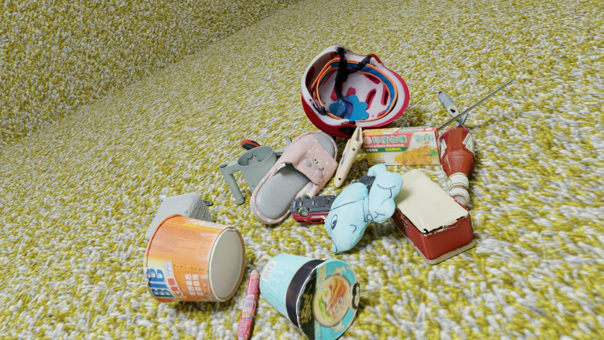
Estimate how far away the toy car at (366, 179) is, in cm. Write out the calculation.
Edge pixels: (351, 182), (385, 166)
Physical span ≈ 7.5 cm
Span in the image = √((385 - 351)² + (182 - 166)²) = 38 px
Focal length ≈ 430 px
Distance = focal length · physical span / span in the image = 430 · 7.5 / 38 = 84.9 cm
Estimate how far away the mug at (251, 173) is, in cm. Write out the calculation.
Edge pixels: (226, 182), (276, 156)
Physical span ≈ 12.4 cm
Span in the image = √((276 - 226)² + (182 - 156)²) = 56 px
Distance = focal length · physical span / span in the image = 430 · 12.4 / 56 = 95.2 cm
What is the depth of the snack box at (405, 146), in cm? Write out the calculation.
Edge pixels: (362, 146), (438, 145)
Physical span ≈ 15.5 cm
Span in the image = √((438 - 362)² + (146 - 145)²) = 76 px
Distance = focal length · physical span / span in the image = 430 · 15.5 / 76 = 87.7 cm
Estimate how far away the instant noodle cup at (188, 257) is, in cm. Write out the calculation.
Edge pixels: (144, 257), (245, 257)
Physical span ≈ 16.9 cm
Span in the image = 245 - 144 = 101 px
Distance = focal length · physical span / span in the image = 430 · 16.9 / 101 = 72.0 cm
